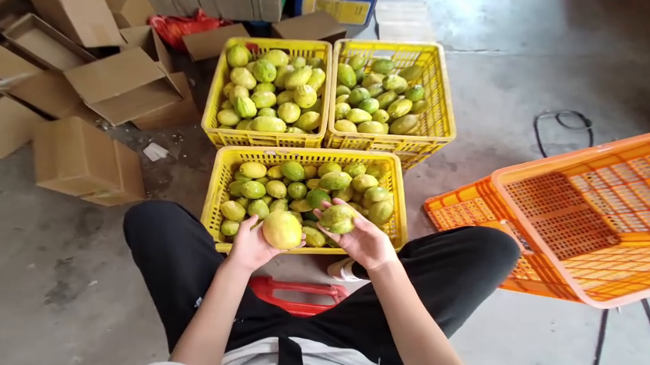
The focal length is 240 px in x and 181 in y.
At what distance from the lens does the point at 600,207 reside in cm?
102.8

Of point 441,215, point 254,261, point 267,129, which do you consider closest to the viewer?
point 254,261

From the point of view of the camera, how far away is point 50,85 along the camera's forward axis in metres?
0.809

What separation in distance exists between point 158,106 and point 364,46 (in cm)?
74.4

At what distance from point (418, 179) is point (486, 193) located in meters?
0.304

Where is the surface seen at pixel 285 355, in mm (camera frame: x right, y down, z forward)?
(-48, 285, 259)

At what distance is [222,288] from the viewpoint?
0.307 metres

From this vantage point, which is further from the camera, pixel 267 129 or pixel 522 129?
pixel 522 129

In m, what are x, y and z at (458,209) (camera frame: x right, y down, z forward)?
(0.387, 0.114, 0.767)

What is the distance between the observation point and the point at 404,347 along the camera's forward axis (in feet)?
0.985

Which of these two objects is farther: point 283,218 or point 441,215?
point 441,215

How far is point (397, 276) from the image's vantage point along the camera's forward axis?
1.162 ft

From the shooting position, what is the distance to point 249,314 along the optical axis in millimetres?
349

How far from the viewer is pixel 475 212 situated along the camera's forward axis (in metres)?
0.719

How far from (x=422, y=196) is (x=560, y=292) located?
1.529 ft

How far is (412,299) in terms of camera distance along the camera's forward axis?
0.336 m

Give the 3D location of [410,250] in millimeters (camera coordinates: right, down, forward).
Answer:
(166, 181, 486)

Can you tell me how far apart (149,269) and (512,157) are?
1.272 metres

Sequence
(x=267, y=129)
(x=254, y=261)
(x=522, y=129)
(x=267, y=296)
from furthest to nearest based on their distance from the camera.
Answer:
1. (x=522, y=129)
2. (x=267, y=129)
3. (x=267, y=296)
4. (x=254, y=261)

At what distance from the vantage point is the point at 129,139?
89.1 cm

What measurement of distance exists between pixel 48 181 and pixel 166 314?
1.985 ft

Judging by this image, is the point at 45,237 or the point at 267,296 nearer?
the point at 267,296

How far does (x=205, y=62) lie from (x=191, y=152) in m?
0.512
